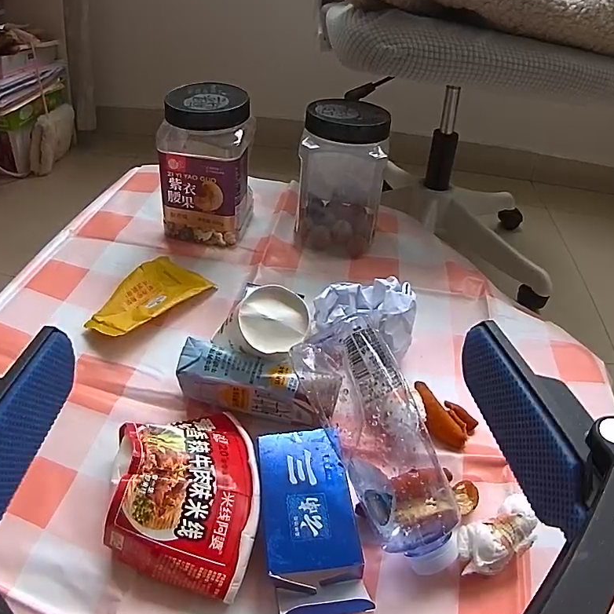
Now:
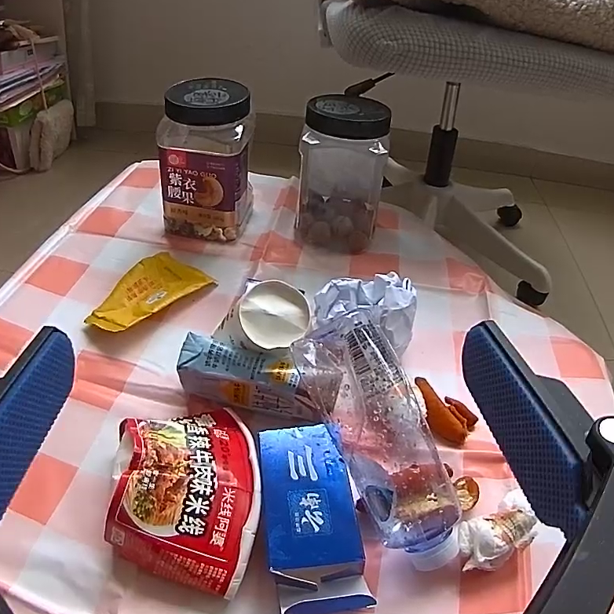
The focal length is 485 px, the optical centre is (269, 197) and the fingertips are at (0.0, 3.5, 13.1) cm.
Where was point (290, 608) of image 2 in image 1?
[289, 611]
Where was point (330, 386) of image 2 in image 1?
[330, 391]
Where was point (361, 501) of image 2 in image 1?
[360, 505]
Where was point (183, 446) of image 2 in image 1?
[182, 451]
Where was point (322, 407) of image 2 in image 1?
[321, 412]
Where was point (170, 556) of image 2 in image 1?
[169, 560]
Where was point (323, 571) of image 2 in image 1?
[322, 576]
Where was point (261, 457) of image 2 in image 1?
[260, 461]
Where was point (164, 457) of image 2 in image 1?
[163, 461]
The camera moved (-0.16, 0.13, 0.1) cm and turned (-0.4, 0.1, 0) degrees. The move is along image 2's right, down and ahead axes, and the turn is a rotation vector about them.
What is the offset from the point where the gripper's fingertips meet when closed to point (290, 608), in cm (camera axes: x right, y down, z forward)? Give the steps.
Match in image 1: (289, 611)
Lens distortion: too large to triangulate
Estimated depth ≈ 19.4 cm
Right of the camera ≈ 1.2 cm
Down from the camera ≈ 22.5 cm
Offset = (right, down, depth) - fingertips = (1.2, 22.5, 19.4) - (0.0, 3.5, 13.1) = (1.2, 19.0, 6.3) cm
Between the fingers? no
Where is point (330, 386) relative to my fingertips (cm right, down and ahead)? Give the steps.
Match in image 1: (330, 391)
Lens distortion: too large to triangulate
Estimated depth ≈ 29.0 cm
Right of the camera ≈ 3.9 cm
Down from the camera ≈ 12.0 cm
Offset = (right, down, depth) - fingertips = (3.9, 12.0, 29.0) - (0.0, 3.5, 13.1) = (3.9, 8.5, 15.9) cm
Between the fingers? no
